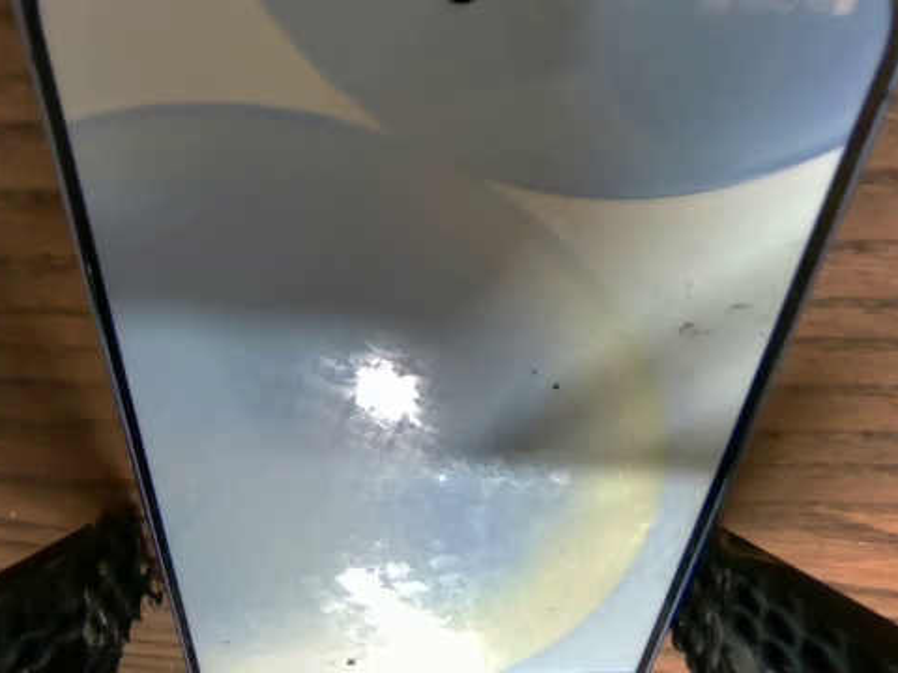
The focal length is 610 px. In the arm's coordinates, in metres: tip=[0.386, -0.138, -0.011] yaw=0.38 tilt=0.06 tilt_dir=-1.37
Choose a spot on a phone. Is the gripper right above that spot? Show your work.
Phone: at (453, 217)
Where the gripper would land: (405, 552)
Error right in the picture ≈ 0.004 m
Error up in the picture ≈ 0.056 m
Picture right, in the arm's axes = (cos(yaw), sin(yaw)) = (cos(0.38), sin(0.38)) = (0.929, 0.371)
Picture up, in the arm's axes = (-sin(yaw), cos(yaw)) = (-0.371, 0.929)
Move = error right * picture right + error up * picture up = 0.004 * (0.929, 0.371) + 0.056 * (-0.371, 0.929) = (-0.017, 0.054) m
Target = tip + move = (0.386, -0.138) + (-0.017, 0.054) = (0.369, -0.084) m
Length of the move = sqrt((-0.017)^2 + 0.054^2) = 0.057 m
Lined up (within 0.02 m)? 0.057 >= 0.02, so no
